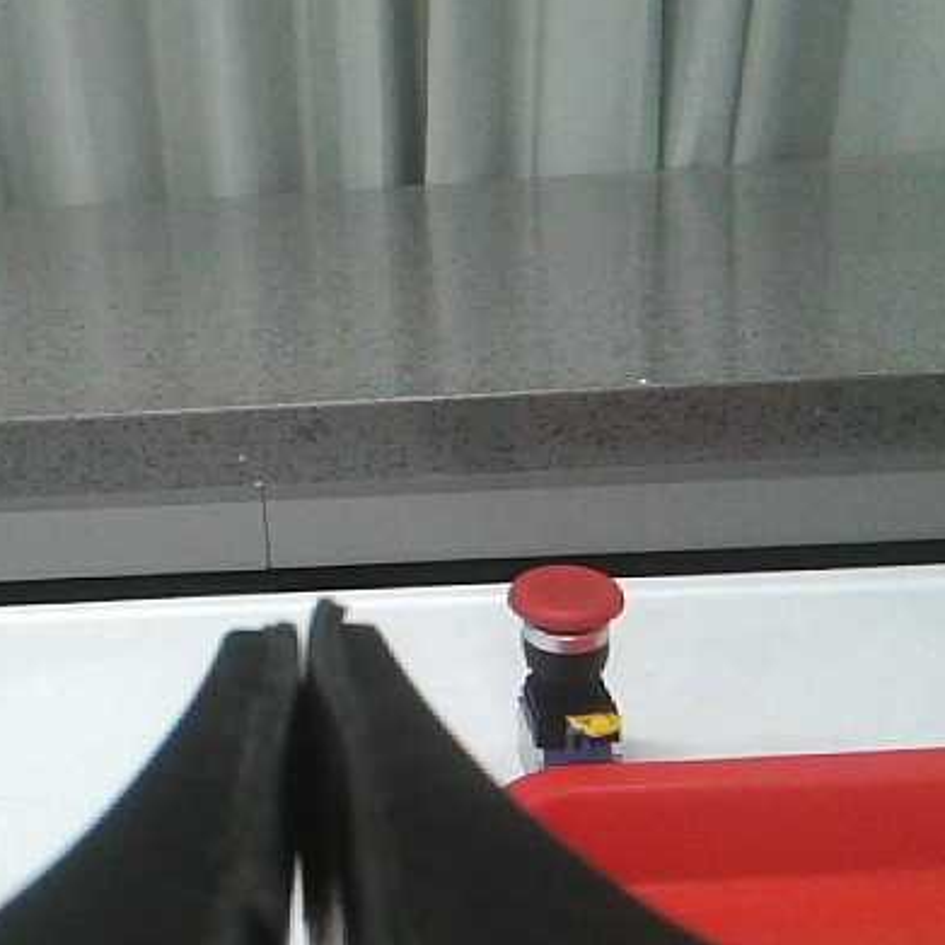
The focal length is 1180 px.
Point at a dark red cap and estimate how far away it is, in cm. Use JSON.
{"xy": [564, 598], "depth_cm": 40.0}
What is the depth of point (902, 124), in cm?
110.4
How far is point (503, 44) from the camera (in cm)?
109.7
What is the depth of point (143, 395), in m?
0.56
